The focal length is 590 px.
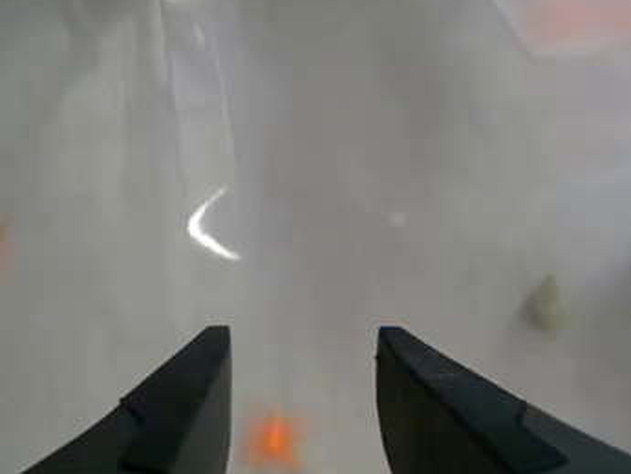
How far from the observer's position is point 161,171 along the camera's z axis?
36.4cm

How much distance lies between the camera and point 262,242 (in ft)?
1.088

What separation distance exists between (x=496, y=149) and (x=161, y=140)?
205mm

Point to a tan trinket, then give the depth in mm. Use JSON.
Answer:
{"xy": [540, 306], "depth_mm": 304}

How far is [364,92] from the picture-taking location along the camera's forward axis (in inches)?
15.51

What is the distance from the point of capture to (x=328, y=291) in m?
0.313

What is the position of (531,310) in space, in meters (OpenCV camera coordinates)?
(0.105, 0.036, 0.303)

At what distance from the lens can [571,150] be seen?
1.174 ft

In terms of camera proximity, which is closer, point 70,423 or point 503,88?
point 70,423

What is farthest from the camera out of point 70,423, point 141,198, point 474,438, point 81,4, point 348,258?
point 81,4

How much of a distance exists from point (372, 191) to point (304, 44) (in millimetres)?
138

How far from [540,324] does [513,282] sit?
2.5cm

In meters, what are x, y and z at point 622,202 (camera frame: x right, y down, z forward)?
(0.164, -0.018, 0.337)

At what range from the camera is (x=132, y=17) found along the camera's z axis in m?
0.454

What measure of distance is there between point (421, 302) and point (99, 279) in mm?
174

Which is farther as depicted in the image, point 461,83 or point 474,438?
point 461,83

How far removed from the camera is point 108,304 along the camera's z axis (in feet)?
1.028

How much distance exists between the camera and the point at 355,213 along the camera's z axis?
0.340m
